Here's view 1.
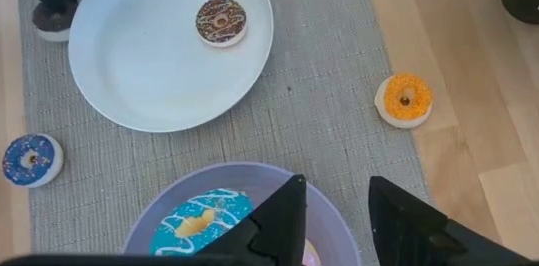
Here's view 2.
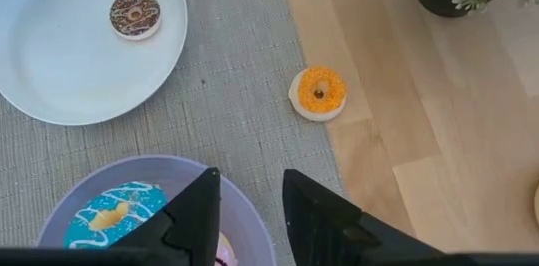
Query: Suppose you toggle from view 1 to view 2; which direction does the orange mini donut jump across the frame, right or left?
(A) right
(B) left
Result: (B) left
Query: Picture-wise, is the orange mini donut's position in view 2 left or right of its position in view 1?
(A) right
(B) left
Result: (B) left
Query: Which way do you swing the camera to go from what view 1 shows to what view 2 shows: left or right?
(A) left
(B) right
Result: (B) right
